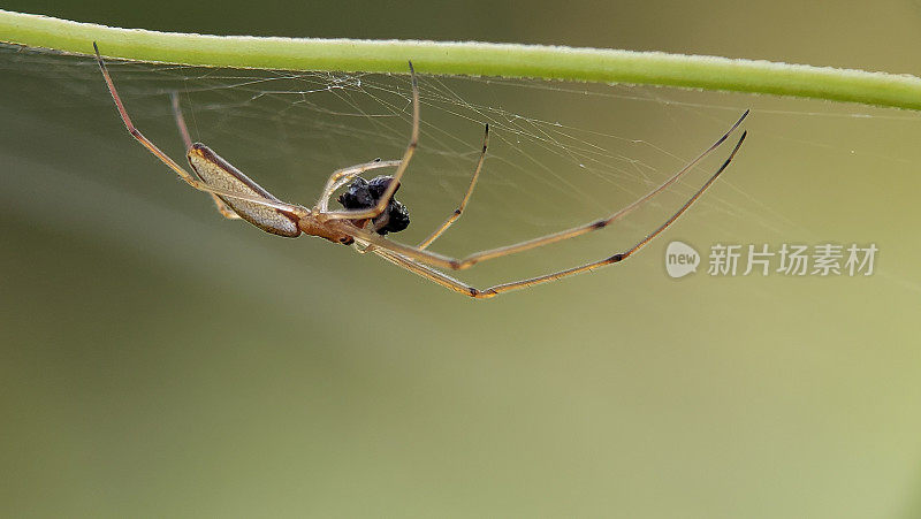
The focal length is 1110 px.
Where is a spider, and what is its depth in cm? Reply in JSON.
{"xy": [383, 208], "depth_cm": 4.9}
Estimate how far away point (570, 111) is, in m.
0.066
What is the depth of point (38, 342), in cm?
7.3
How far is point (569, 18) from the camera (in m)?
0.067
